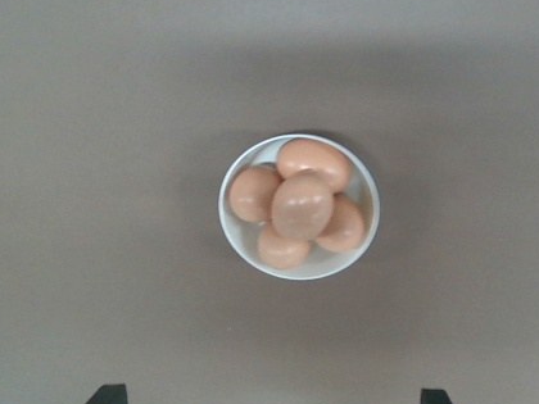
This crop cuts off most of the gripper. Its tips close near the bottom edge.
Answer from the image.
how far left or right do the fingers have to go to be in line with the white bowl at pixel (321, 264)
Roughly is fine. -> right by 2 centimetres
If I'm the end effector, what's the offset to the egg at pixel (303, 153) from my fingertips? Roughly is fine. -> right by 1 centimetre / up by 8 centimetres / forward by 21 centimetres
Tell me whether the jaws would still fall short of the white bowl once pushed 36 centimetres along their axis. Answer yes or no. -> no
